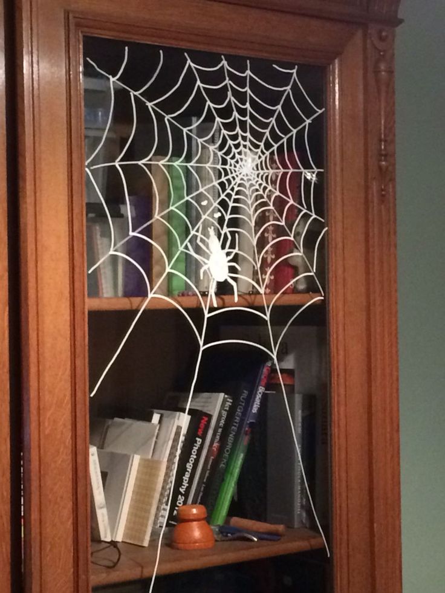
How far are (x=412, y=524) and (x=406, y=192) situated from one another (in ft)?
2.14

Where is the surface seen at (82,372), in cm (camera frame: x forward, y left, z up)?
(102, 18, -10)

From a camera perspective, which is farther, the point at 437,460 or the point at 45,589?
the point at 437,460

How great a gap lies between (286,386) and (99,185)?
1.36 ft

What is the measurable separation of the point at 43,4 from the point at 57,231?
285mm

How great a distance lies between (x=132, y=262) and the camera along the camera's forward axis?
1.09 m

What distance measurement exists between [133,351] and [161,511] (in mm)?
240

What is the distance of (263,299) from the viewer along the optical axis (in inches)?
46.4

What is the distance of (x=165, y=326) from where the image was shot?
43.8 inches

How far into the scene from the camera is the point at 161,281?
1.11 m

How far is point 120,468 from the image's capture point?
1.11 meters

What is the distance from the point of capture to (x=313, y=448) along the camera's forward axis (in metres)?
1.21

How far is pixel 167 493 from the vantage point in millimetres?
1145

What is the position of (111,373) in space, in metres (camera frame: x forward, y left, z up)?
(1.07, 0.15, -0.10)

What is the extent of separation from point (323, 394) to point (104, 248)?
409mm

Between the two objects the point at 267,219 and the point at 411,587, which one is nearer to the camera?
the point at 267,219

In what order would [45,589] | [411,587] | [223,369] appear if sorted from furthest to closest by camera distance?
[411,587] → [223,369] → [45,589]

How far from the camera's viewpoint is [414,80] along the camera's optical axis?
1.57 m

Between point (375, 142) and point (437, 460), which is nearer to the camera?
point (375, 142)

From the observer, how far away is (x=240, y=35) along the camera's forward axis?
1136 mm

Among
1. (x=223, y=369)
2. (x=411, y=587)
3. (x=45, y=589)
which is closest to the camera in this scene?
(x=45, y=589)

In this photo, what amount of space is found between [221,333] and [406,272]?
0.57m

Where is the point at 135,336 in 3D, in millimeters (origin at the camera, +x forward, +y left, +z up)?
(1091, 121, -55)
